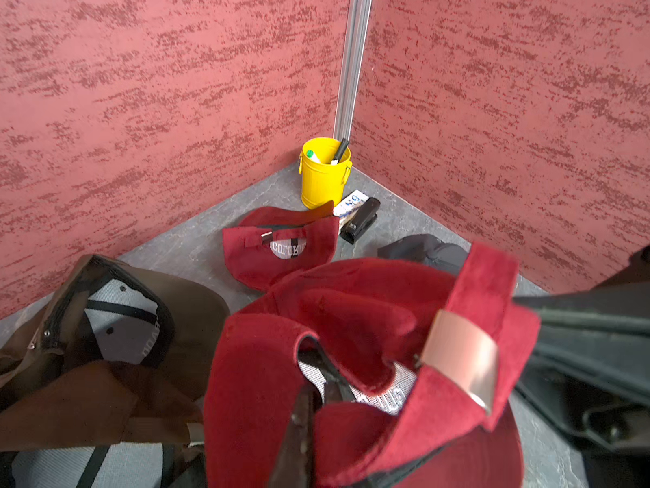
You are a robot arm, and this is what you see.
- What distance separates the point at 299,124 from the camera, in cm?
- 64.0 cm
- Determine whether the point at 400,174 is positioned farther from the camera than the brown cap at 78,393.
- yes
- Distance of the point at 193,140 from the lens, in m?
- 0.469 m
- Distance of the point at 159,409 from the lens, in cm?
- 27.1 cm
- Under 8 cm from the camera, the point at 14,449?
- no
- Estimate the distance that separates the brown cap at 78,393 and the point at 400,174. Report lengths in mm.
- 692 mm
